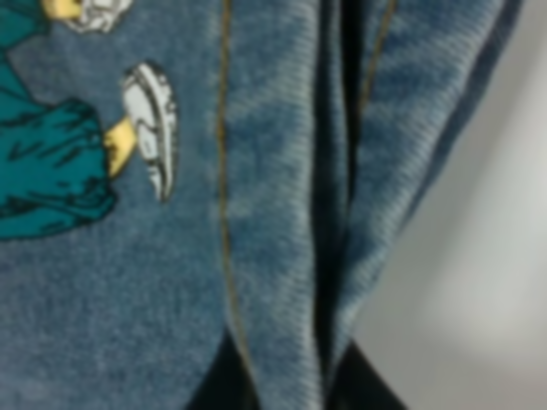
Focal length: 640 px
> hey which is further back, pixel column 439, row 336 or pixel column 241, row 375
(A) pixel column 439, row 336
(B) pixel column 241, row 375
A
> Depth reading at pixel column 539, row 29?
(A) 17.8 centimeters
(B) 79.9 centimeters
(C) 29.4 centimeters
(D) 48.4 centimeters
A
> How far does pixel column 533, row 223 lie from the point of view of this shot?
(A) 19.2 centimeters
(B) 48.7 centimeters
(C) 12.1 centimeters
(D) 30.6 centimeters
A
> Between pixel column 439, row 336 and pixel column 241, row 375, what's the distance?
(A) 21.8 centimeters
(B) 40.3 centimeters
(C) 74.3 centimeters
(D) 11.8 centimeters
D
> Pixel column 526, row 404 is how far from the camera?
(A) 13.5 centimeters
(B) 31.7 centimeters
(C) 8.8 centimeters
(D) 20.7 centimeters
D
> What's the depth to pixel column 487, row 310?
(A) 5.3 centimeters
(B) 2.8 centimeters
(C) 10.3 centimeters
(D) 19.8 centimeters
D
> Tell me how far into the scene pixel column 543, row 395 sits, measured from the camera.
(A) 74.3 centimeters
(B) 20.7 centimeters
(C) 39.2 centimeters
B
